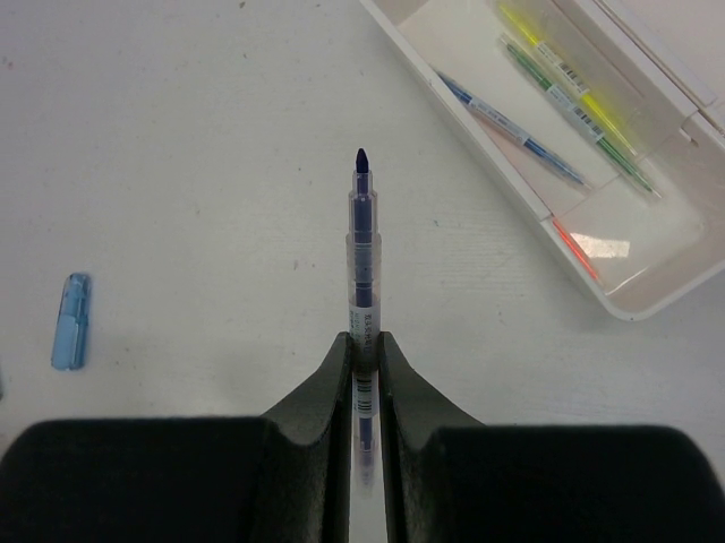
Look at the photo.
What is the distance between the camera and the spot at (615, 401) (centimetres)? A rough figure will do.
28 cm.
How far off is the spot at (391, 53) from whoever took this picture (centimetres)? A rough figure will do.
34 cm.
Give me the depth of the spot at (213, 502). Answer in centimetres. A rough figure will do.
3 cm.
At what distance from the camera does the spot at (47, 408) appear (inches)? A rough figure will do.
16 in.
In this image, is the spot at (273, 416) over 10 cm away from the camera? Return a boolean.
False
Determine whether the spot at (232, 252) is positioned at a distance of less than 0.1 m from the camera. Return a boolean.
False
